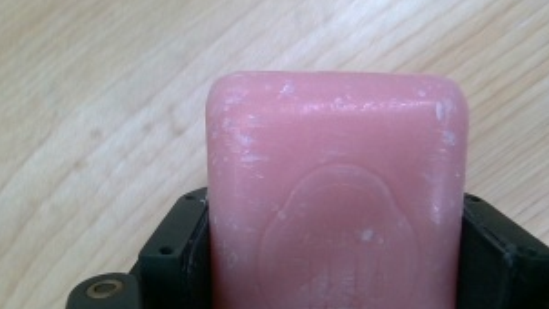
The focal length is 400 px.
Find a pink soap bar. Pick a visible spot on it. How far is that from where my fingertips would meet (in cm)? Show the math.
Where the fingertips would meet: at (323, 233), depth ≈ 11.2 cm
Pink soap bar: at (337, 146), depth ≈ 7.7 cm
Ahead = object depth - fingertip depth = 7.7 - 11.2 = -3.5 cm
Right of the fingertips ≈ -0.1 cm
Down from the fingertips ≈ -1.9 cm
Straight-line distance = √(ahead² + right² + down²) = √((-3.5)² + (-0.1)² + (-1.9)²) = 4.0 cm
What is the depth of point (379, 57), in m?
0.131
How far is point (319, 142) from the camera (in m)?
0.077
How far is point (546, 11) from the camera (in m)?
0.129
